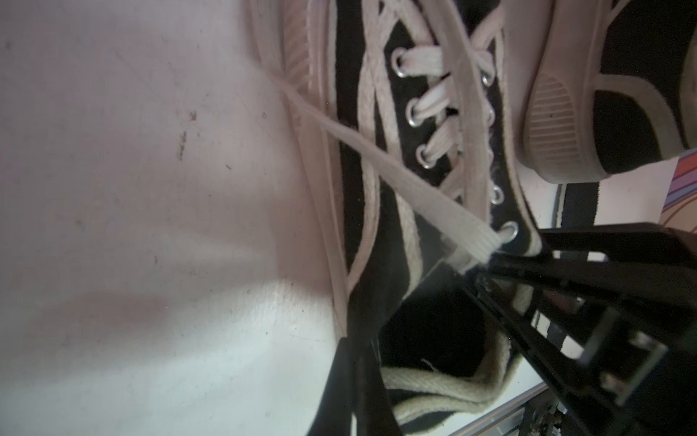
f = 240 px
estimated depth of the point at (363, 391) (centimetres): 6.8
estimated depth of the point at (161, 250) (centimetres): 9.4
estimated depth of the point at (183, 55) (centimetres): 8.5
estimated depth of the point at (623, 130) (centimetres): 14.5
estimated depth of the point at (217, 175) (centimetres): 9.8
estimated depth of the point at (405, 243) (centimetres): 8.3
